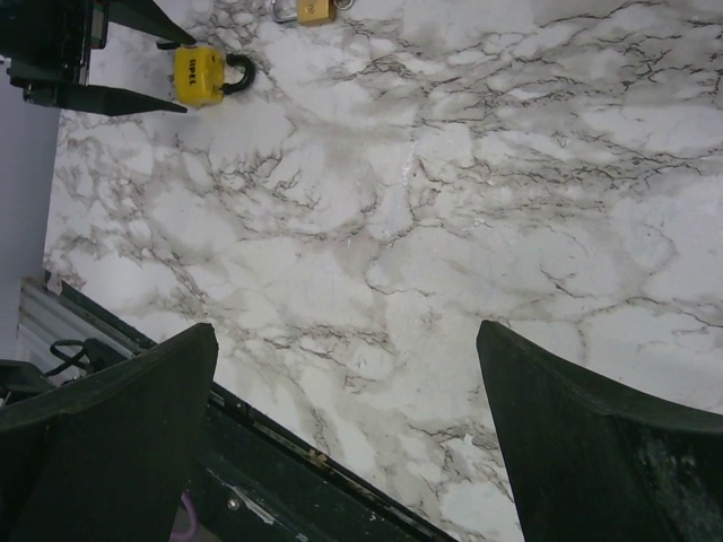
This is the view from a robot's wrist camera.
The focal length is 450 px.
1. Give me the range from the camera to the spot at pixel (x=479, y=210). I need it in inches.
approx. 11.5 in
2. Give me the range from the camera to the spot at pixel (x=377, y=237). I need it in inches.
approx. 13.1 in
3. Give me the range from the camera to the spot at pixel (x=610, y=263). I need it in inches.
approx. 10.0 in
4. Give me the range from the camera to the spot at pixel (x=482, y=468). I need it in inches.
approx. 11.7 in
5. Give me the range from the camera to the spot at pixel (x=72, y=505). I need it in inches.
approx. 2.8 in
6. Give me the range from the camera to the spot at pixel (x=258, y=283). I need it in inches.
approx. 15.7 in
